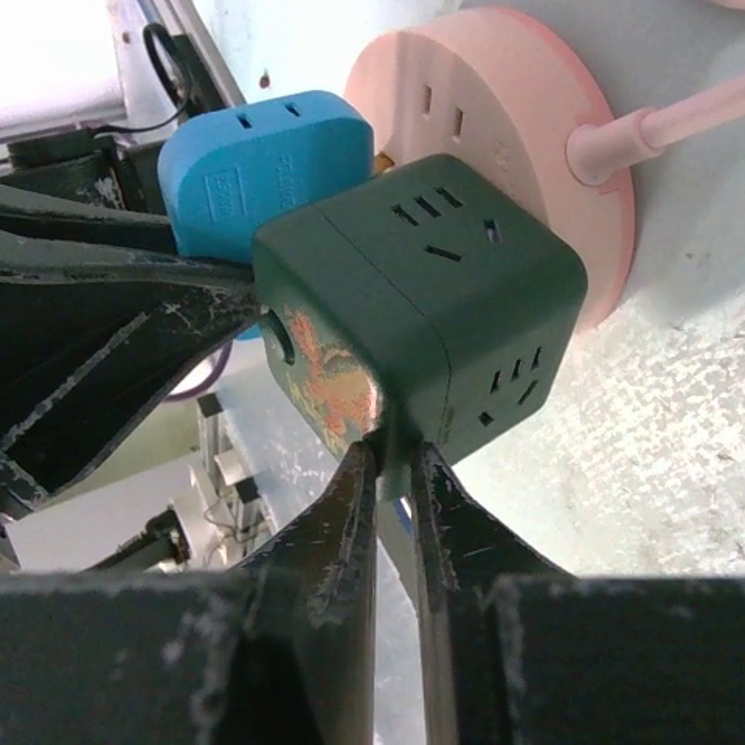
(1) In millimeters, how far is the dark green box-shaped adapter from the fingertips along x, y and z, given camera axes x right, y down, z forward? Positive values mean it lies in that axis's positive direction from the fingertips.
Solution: 5, -36, -9
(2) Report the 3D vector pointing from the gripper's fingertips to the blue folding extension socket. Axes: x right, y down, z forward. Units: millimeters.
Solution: -32, -71, 12
